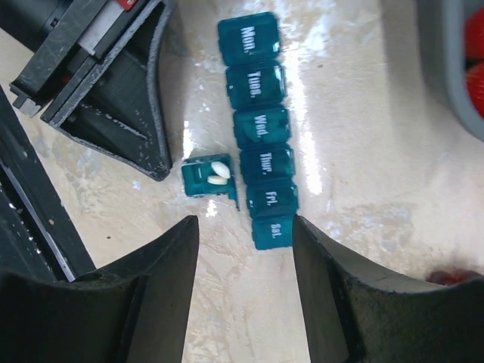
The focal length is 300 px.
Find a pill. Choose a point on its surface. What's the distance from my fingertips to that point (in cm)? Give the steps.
Where the fingertips would meet: pixel (245, 221), depth ≈ 14.9 cm
Pill: pixel (221, 169), depth ≈ 23.0 cm
Forward = object depth - fingertip depth = 23.0 - 14.9 = 8.1 cm
Right of the fingertips ≈ -1.9 cm
Down from the fingertips ≈ -3.0 cm
Total distance = √(forward² + right² + down²) = √(8.1² + (-1.9)² + (-3.0)²) = 8.8 cm
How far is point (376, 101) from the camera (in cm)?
22.6
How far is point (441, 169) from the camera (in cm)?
24.4
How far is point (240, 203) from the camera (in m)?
0.257
